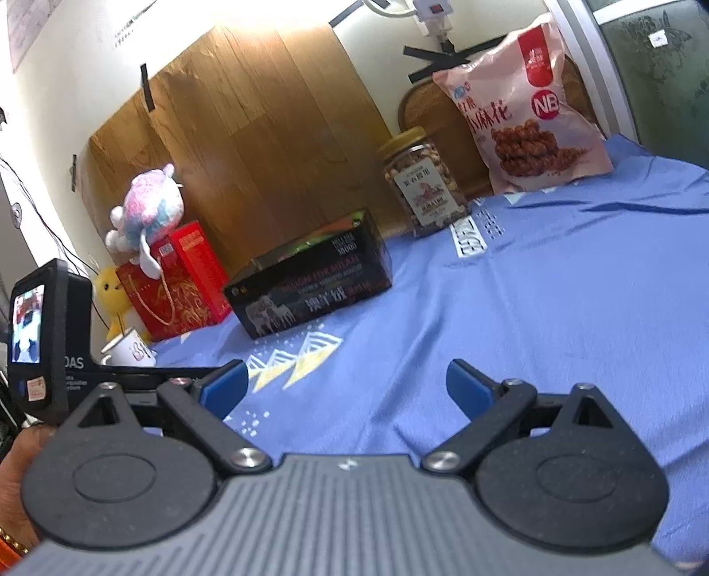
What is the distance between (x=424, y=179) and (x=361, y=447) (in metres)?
0.369

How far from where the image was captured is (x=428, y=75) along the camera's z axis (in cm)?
45.6

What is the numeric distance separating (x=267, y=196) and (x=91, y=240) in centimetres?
55.7

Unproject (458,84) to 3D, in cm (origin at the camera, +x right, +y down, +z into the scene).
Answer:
(16.8, -29.6, 40.5)

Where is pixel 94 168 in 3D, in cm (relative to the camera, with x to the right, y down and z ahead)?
(-60.8, -28.3, 59.6)

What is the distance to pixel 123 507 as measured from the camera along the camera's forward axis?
0.034 metres

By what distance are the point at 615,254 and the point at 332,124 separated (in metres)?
0.456

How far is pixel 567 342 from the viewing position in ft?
0.560

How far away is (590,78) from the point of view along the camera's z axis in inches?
14.57

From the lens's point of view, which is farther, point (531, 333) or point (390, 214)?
point (390, 214)

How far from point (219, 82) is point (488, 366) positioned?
0.606 meters

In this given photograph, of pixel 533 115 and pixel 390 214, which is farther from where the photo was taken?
pixel 390 214

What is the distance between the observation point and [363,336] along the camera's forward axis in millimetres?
301

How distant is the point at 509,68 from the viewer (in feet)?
1.077

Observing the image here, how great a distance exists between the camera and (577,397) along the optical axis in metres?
0.071

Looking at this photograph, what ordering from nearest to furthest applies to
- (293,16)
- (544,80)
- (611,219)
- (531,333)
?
(531,333) → (611,219) → (544,80) → (293,16)

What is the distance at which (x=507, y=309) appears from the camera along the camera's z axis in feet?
0.743

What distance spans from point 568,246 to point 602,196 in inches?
4.30

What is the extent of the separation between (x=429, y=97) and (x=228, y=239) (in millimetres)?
460

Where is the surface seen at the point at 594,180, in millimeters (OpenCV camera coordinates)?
(311, -129, 312)

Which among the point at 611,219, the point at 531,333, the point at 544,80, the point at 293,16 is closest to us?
the point at 531,333

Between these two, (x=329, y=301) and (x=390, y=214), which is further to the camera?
(x=390, y=214)

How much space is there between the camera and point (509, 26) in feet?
1.264
